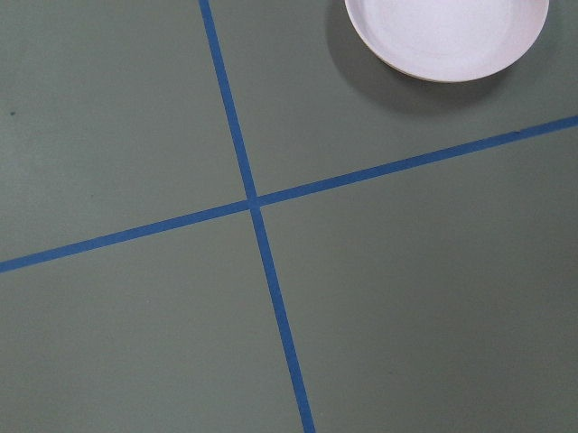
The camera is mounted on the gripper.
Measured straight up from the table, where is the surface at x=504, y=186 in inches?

Its height is 0.0 in.

